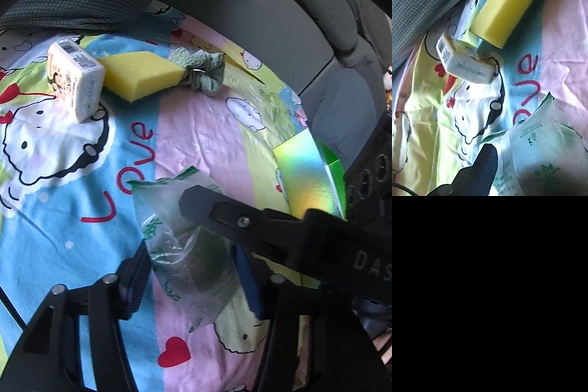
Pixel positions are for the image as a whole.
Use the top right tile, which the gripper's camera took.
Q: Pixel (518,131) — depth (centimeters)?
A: It's roughly 12.4 cm from the lens.
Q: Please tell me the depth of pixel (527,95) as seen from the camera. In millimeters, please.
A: Close to 177 mm.
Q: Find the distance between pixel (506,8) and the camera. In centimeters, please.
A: Roughly 18.3 cm from the viewpoint.
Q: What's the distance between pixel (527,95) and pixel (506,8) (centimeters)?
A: 8.1 cm or so.
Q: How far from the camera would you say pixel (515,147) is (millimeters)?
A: About 120 mm from the camera.
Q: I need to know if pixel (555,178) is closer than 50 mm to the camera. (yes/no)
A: No
